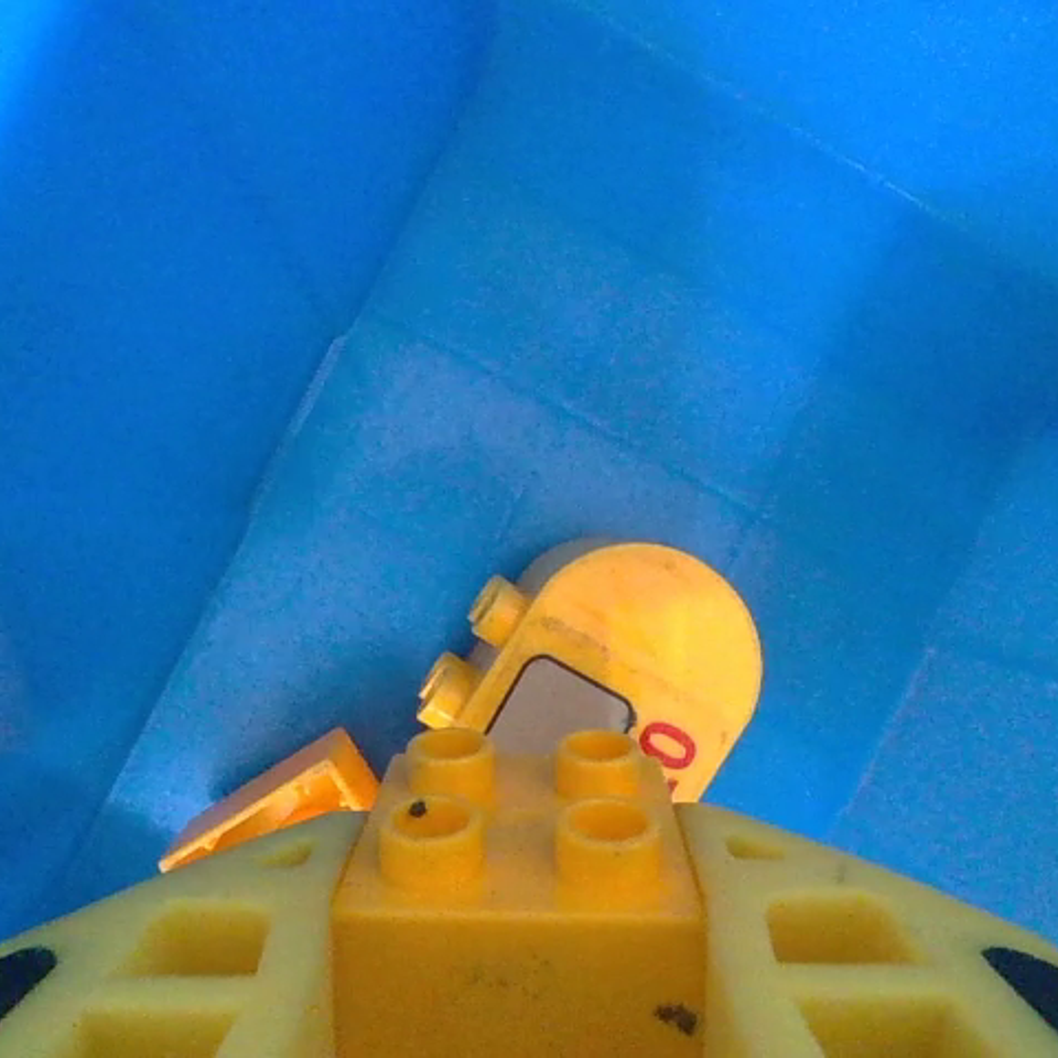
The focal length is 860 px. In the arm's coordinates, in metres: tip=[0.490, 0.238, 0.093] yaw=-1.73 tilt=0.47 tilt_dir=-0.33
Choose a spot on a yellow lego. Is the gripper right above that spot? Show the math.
Yellow lego: pixel (516, 904)
Going straight down, the gripper lands at: (517, 855)
Gap right in the picture ≈ -0.002 m
Gap up in the picture ≈ 0.006 m (measured in the arm's xy plane; from this camera angle, the point appears below the landing spot)
Picture right, in the arm's axes = (cos(yaw), sin(yaw)) = (cos(-1.73), sin(-1.73)) = (-0.159, -0.987)
Picture up, in the arm's axes = (-sin(yaw), cos(yaw)) = (0.987, -0.159)
Move = gap right · picture right + gap up · picture up = -0.002 · (-0.159, -0.987) + 0.006 · (0.987, -0.159) = (0.006, 0.001) m
New position = tip + move = (0.490, 0.238) + (0.006, 0.001) = (0.496, 0.239) m
Length of the move = √(0.006² + 0.001²) = 0.006 m
Lined up (within 0.02 m)? 0.006 < 0.02, so yes
